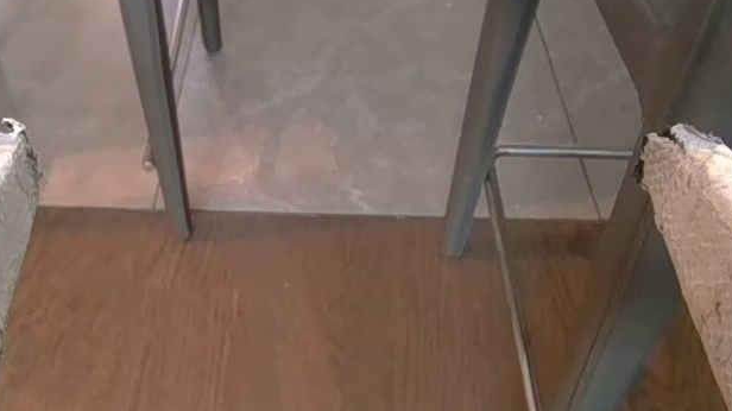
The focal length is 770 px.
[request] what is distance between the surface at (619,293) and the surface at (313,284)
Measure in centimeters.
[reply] 56.5 centimeters.
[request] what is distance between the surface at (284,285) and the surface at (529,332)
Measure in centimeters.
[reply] 29.4 centimeters.
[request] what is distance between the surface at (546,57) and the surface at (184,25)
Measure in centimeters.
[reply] 59.6 centimeters.
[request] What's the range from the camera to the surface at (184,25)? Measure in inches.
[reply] 49.1 inches.
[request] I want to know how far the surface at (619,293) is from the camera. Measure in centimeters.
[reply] 42.4 centimeters.
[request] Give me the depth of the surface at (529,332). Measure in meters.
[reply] 0.928 meters.
